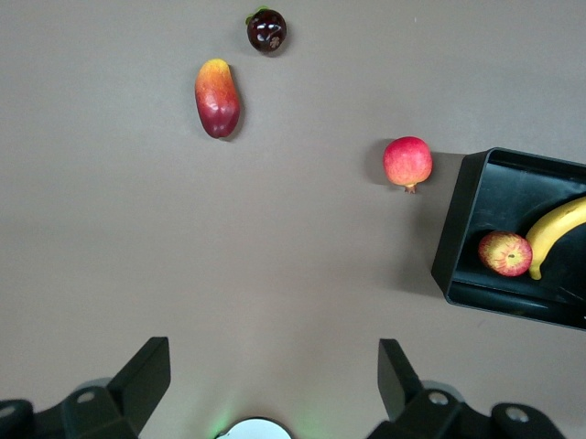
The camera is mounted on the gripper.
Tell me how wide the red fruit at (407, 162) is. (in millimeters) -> 78
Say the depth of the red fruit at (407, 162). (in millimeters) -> 538
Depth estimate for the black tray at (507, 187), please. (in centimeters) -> 60.5
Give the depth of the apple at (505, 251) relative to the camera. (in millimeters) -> 558
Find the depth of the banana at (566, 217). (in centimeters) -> 56.4
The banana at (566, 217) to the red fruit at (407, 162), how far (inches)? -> 10.9
